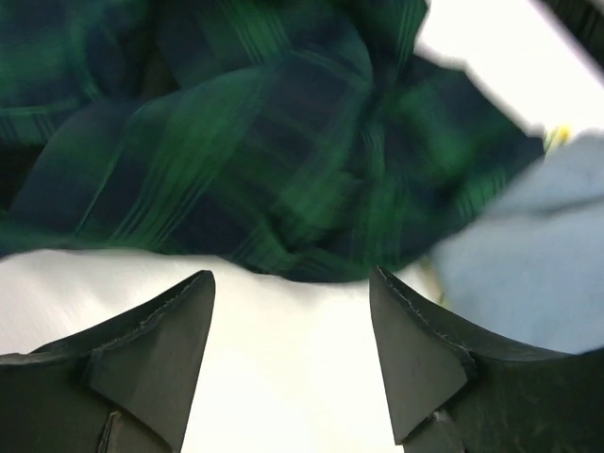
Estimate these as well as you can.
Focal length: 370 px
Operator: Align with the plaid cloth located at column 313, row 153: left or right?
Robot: Right.
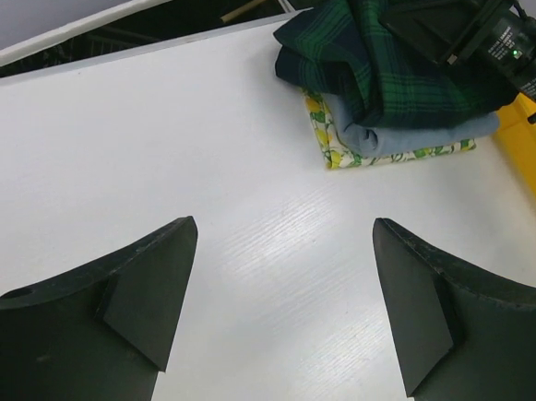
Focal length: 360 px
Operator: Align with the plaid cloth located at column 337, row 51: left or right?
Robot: Right.
